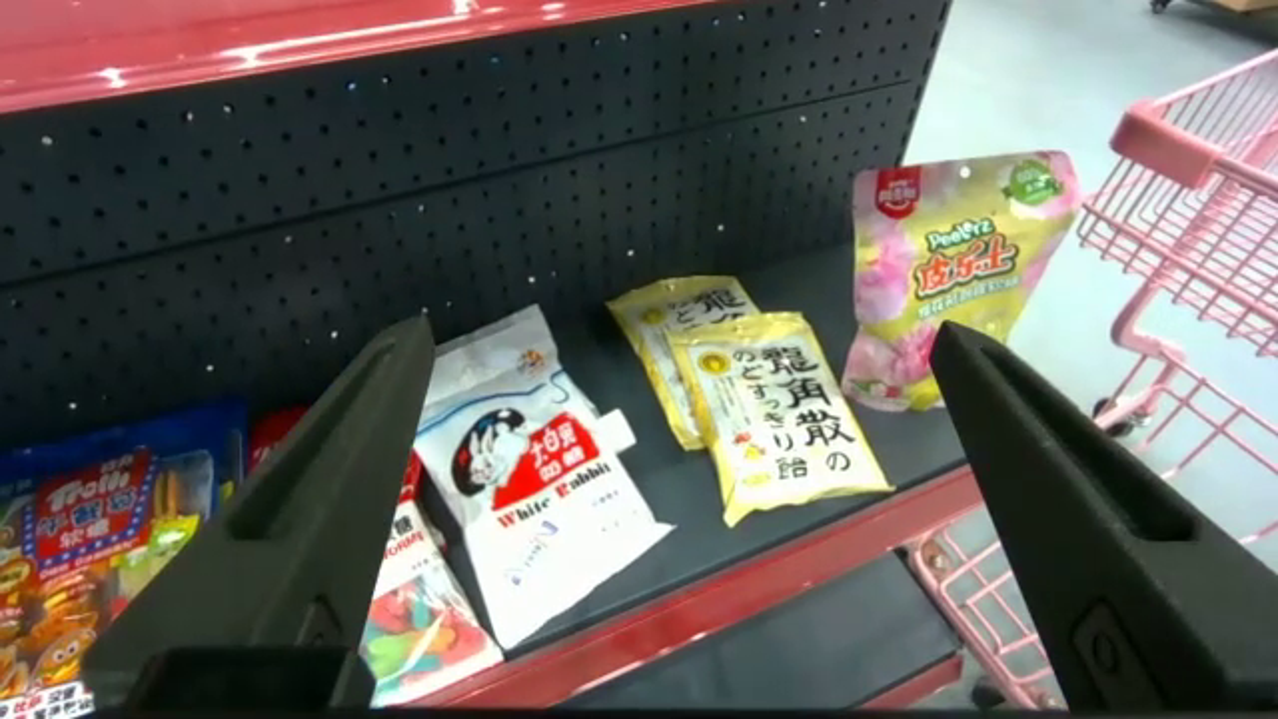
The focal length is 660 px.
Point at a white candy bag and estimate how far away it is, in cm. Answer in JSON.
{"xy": [548, 506], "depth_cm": 45.3}
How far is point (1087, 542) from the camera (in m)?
0.088
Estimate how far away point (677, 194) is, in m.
0.589
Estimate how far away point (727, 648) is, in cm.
80.2
